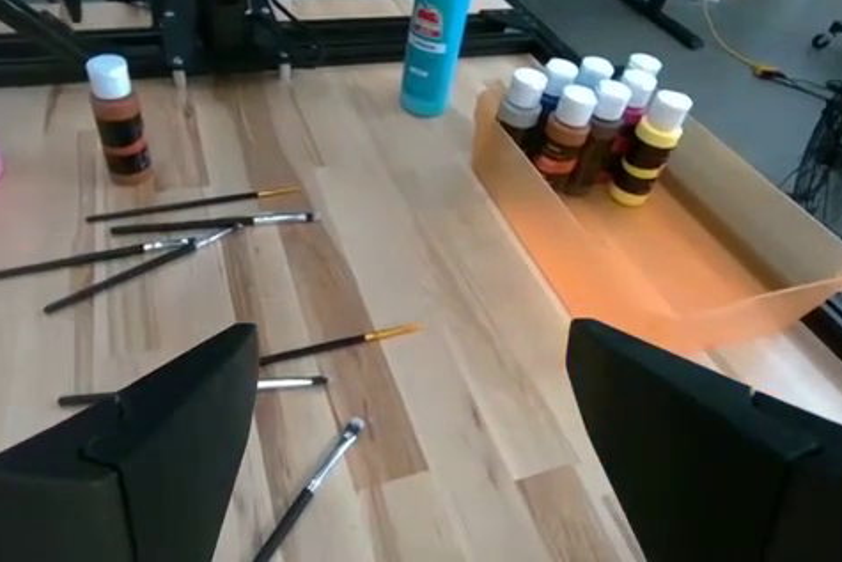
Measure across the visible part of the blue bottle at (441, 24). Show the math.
Real size ~ 4.7 cm
Endpoints: (412, 20), (463, 28)
Size in pixels = sqrt((463 - 412)**2 + (28 - 20)**2) = 52 px
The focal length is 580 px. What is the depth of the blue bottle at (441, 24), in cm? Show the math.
Distance from the camera = focal length * real size / size in pixels = 580 * 4.7 / 52 = 52.4 cm
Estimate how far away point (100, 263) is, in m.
0.401
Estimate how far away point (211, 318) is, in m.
0.378
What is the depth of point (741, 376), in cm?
38.8
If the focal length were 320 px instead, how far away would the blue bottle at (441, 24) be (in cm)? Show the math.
Distance from the camera = focal length * real size / size in pixels = 320 * 4.7 / 52 = 28.9 cm
